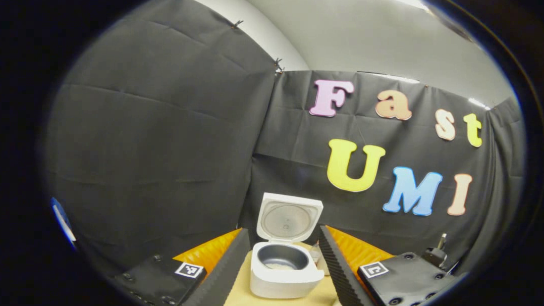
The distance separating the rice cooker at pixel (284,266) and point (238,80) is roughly 1.298 metres.
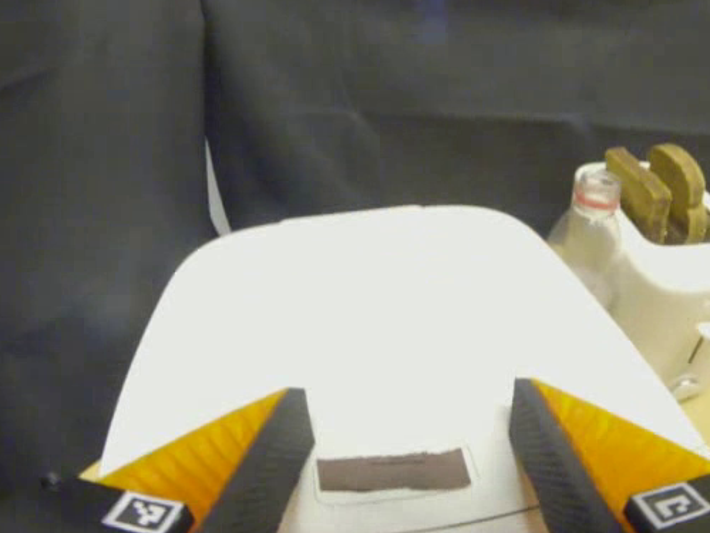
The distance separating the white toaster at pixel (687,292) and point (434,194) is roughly 0.505 metres.
